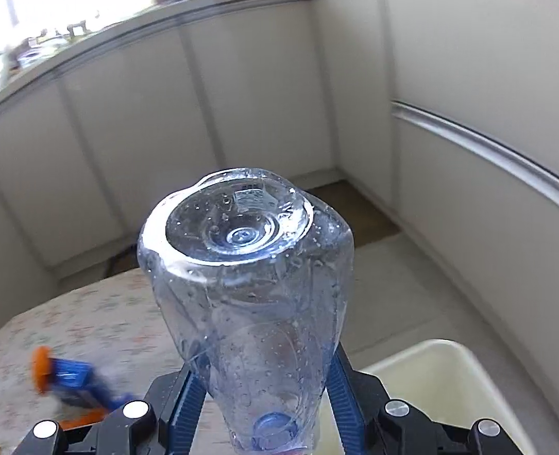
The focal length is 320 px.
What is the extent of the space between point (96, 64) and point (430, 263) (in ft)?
3.638

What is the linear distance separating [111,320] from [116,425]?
47.0 centimetres

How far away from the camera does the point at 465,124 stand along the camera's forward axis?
475 millimetres

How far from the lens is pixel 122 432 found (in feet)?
0.188

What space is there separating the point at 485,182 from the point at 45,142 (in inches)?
45.78

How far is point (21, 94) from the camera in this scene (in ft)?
2.249

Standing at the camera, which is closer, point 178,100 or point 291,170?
point 178,100

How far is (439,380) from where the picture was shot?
1.092 ft

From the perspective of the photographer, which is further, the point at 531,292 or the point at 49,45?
the point at 49,45

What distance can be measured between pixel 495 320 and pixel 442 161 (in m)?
0.350

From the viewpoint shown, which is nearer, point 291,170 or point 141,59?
point 141,59

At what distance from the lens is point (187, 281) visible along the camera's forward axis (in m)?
0.067

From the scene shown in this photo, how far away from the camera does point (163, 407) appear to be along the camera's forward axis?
7.3 cm

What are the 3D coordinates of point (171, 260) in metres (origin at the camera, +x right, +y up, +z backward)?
(-0.025, -0.007, -0.070)

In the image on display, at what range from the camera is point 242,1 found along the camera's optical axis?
2.555 ft

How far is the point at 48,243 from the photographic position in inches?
37.74

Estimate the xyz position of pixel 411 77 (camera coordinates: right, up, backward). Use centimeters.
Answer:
(27.3, 31.9, -57.1)

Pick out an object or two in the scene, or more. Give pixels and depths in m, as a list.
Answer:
- cream plastic bin (438, 381): 0.333 m
- plastic bottle (248, 302): 0.068 m
